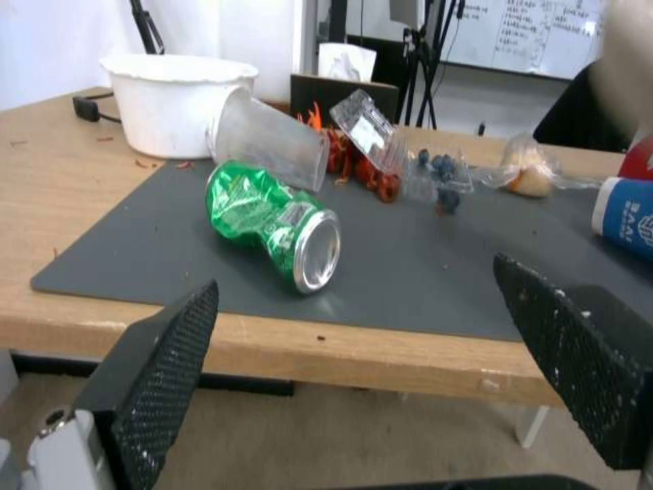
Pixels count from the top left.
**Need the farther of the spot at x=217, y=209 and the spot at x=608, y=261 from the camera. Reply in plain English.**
The spot at x=608, y=261, I'd say.

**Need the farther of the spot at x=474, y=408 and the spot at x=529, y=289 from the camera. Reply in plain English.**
The spot at x=474, y=408, I'd say.

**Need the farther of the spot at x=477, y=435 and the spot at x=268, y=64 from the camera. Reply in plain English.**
The spot at x=477, y=435, I'd say.

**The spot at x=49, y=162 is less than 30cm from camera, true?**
no

